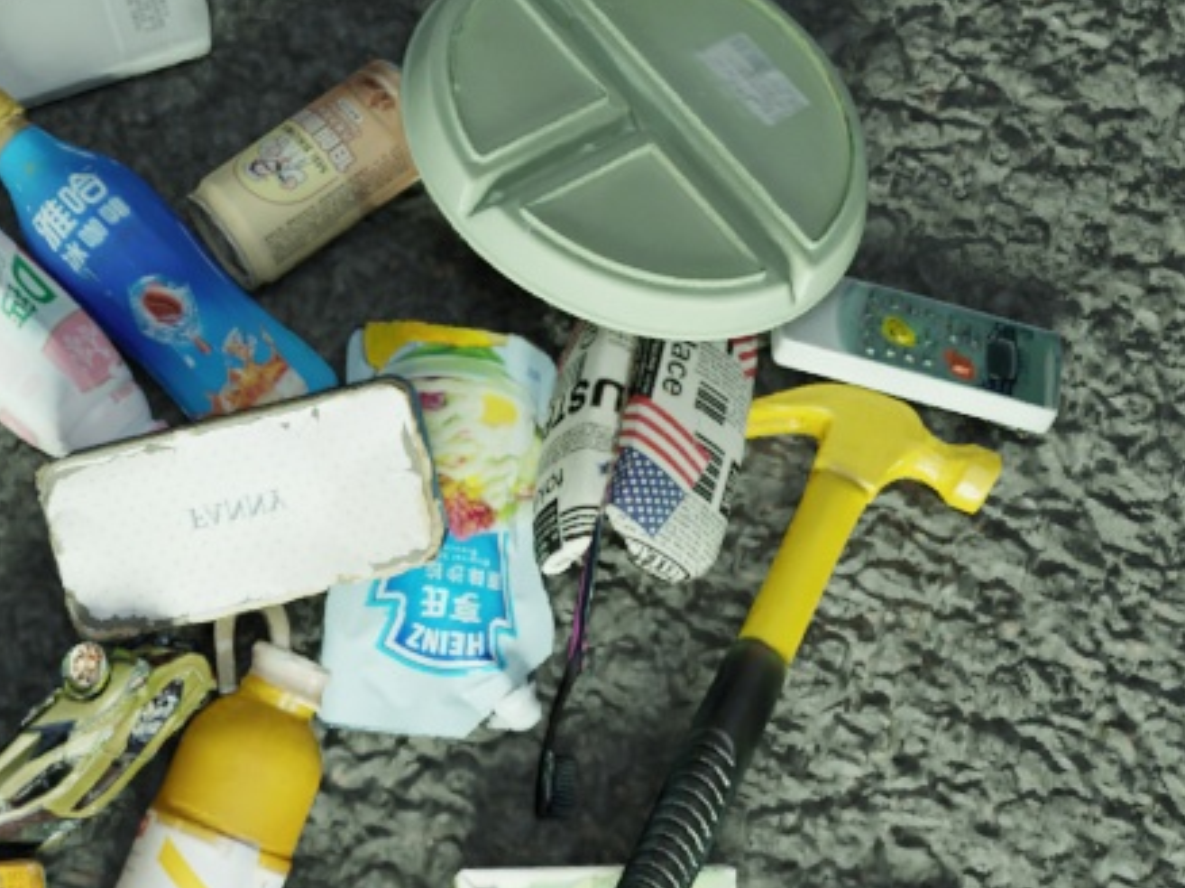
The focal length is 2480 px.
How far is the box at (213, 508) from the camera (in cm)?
108.5
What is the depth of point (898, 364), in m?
1.152
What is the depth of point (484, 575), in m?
1.123
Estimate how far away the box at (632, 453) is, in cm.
113.0
